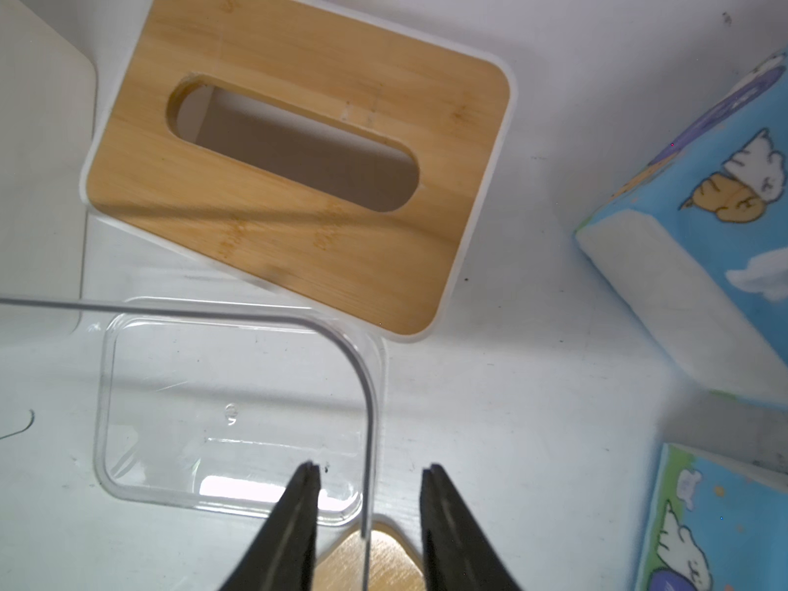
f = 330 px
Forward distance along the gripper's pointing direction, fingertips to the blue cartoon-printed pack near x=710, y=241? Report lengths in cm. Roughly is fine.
6 cm.
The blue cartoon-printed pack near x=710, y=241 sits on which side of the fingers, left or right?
Right.
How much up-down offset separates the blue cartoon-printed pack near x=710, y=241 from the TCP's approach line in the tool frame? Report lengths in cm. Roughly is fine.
5 cm up.
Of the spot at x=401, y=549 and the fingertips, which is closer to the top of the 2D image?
The fingertips.
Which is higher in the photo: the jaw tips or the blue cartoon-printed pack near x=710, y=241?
The blue cartoon-printed pack near x=710, y=241.
